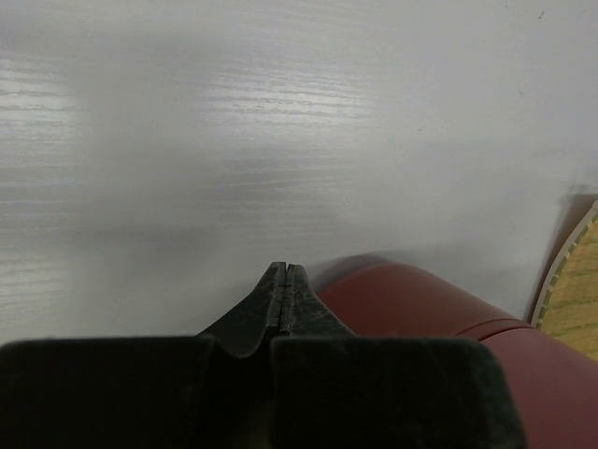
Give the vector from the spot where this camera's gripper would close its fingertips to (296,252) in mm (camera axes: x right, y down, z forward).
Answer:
(3, -3, 66)

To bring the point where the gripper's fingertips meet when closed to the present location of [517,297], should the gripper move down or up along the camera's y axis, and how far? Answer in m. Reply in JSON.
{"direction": "down", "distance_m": 0.047}

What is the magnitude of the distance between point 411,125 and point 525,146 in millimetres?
116

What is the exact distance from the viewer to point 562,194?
318 mm

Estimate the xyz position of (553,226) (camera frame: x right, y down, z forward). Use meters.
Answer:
(0.228, -0.003, 0.328)

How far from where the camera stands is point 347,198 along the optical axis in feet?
0.720

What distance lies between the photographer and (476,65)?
23.3 cm

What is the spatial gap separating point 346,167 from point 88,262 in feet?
0.466

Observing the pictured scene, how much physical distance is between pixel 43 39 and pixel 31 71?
1.3cm

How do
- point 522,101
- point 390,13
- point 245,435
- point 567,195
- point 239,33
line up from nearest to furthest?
point 245,435 < point 239,33 < point 390,13 < point 522,101 < point 567,195

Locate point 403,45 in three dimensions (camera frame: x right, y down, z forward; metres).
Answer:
(0.058, -0.104, 0.205)

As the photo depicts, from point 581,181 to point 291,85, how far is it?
29.4cm

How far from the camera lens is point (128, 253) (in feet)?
0.571

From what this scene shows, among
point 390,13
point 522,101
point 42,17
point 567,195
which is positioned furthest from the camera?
point 567,195

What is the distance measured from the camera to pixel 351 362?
33mm

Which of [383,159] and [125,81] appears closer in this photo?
[125,81]

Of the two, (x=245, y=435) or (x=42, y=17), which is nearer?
(x=245, y=435)

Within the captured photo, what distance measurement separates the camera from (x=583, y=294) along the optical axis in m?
0.382

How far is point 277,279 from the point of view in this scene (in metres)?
0.121

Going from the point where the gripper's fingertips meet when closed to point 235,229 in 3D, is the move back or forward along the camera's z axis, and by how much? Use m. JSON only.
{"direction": "forward", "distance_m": 0.045}

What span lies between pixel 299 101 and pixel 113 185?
9.9 centimetres

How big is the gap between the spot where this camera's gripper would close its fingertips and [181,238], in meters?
0.065

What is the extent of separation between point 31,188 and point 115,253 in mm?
43

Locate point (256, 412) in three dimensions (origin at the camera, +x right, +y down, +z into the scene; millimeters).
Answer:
(-8, 31, 61)

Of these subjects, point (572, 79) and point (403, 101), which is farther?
point (572, 79)

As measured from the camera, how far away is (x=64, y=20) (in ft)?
0.453

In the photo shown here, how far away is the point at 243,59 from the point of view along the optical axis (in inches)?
6.72
